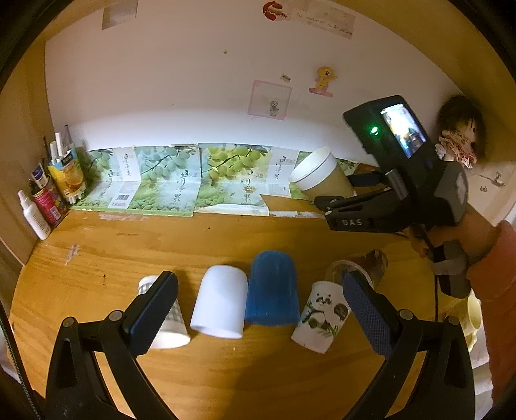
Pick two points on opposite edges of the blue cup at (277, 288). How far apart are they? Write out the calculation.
Actual size ≈ 6.5 cm
Opposite edges: (248, 288), (297, 288)
Size in the image = 297 − 248 = 49 px
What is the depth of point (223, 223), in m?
0.375
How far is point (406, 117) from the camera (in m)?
0.123
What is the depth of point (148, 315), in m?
0.072
